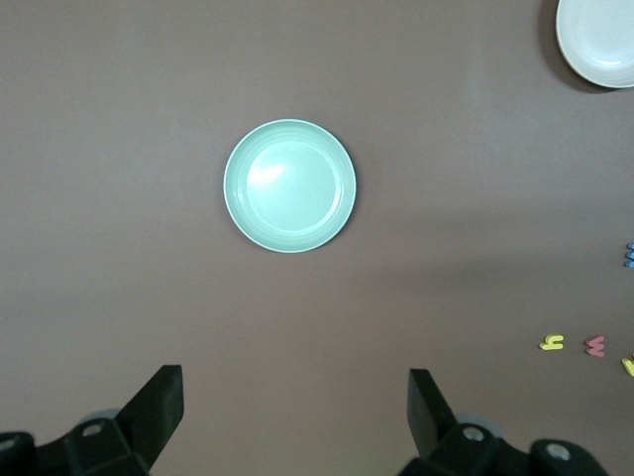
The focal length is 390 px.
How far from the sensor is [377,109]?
58.7 centimetres

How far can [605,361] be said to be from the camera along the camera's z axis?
642 millimetres

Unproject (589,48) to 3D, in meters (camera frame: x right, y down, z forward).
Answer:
(0.397, -0.285, 0.560)

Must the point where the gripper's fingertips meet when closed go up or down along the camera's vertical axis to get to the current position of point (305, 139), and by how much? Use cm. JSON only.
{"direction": "up", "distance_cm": 21.9}

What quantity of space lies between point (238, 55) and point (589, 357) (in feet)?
2.469

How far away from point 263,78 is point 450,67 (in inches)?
11.19

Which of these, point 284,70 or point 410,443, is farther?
point 410,443

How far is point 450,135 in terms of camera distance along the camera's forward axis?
1.939ft

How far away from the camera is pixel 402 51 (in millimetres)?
575

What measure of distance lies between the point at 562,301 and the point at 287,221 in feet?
1.539

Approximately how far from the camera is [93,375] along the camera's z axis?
0.654 m

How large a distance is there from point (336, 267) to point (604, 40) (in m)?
0.519

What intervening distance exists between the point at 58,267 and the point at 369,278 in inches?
20.14

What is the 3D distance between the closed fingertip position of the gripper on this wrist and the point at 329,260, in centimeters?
45.9

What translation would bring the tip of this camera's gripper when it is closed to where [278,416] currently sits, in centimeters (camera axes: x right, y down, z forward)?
(-6.1, 24.0, 49.8)

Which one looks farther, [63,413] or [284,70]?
[63,413]

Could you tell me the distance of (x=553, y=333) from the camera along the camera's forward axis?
63.6 centimetres

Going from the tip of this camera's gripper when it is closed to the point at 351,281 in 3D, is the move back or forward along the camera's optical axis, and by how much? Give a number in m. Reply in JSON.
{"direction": "forward", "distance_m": 0.462}

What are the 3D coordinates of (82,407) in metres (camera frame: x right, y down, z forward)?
(-0.413, 0.287, 0.663)

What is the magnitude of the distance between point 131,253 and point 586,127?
29.39 inches

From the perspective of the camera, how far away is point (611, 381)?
64.7 cm

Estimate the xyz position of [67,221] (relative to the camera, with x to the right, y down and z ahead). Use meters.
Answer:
(-0.408, -0.033, 0.616)

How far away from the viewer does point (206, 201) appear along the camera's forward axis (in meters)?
0.609

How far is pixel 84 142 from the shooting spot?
0.598m

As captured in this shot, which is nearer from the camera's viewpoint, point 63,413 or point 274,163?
point 274,163
